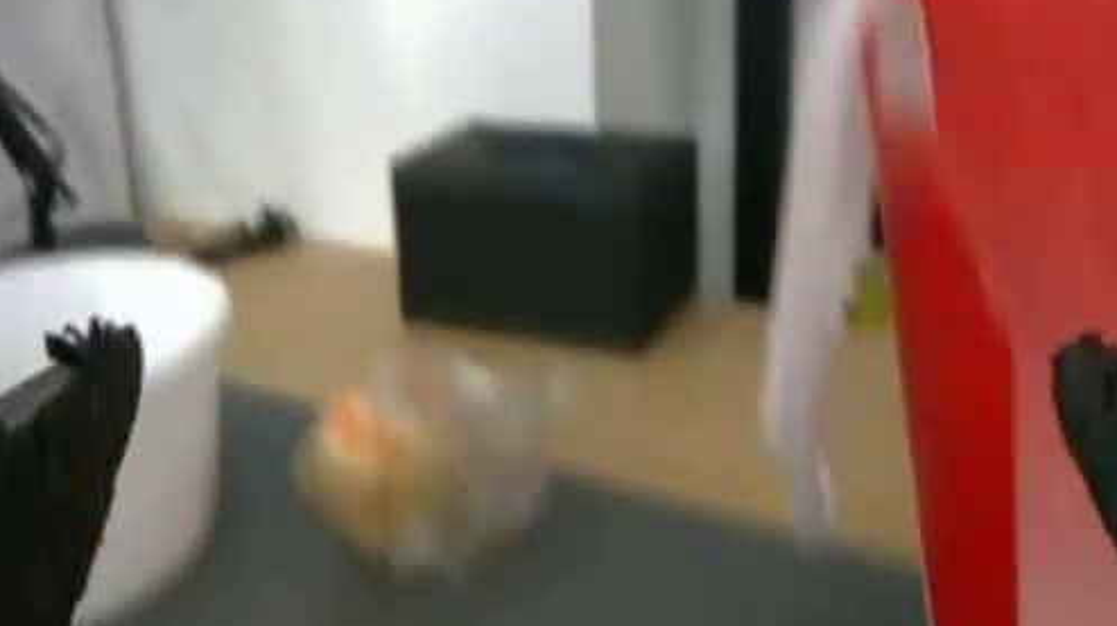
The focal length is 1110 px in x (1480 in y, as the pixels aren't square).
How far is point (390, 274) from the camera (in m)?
0.96
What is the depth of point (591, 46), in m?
0.87
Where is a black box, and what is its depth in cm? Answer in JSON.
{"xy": [552, 233], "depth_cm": 77.6}
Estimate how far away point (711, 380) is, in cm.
75.4
